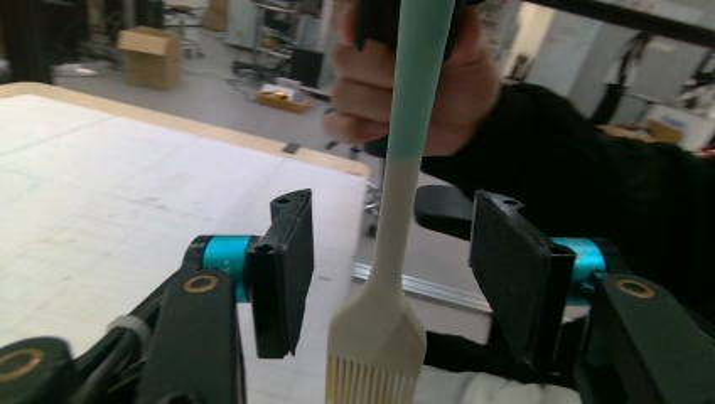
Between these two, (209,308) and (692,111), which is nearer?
(209,308)

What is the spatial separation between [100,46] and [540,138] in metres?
3.906

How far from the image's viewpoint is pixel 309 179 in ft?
1.581

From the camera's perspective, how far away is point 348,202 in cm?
45.0

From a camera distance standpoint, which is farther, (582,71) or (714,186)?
(582,71)

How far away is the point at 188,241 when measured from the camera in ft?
1.046

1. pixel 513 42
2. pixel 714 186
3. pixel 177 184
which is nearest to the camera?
pixel 714 186

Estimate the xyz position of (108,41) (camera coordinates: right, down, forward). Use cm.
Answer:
(-221.9, -143.4, 323.4)

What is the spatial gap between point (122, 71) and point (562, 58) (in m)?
4.144

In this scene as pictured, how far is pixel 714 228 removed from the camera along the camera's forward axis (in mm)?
245

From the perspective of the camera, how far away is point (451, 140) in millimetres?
242

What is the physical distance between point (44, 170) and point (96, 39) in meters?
3.715

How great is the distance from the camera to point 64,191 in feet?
1.120

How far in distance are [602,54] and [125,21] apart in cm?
444.3

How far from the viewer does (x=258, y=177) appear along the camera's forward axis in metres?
0.453

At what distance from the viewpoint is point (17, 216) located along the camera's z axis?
11.73 inches

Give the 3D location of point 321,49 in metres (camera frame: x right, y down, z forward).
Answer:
(-0.348, -1.455, 3.487)

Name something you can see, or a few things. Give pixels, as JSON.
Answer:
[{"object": "basting brush", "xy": [397, 219]}]
